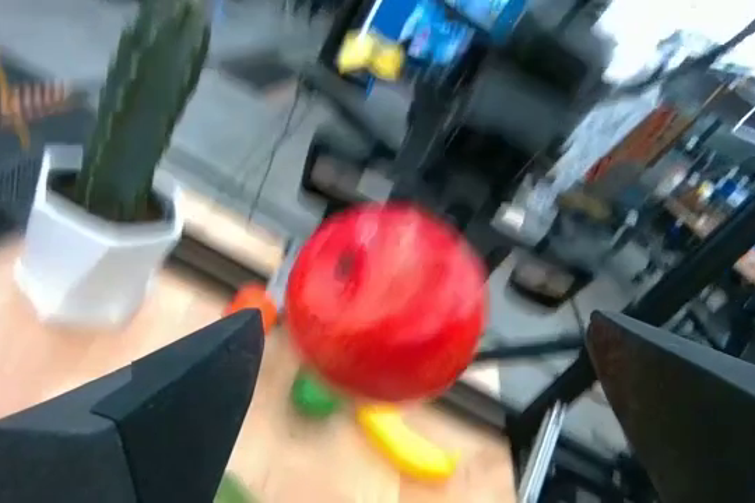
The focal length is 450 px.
the white pot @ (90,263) forward distance from tips along the approach axis (inches): 11.8
sideways offset of the large round red fruit from fingertips (inches; positive means right): -0.3
lateral correction for the white pot: left
the large round red fruit along-axis offset from the fingertips (inches): 1.7
sideways alignment to the white potted green cactus (inches; use signs: + is right): -11.0
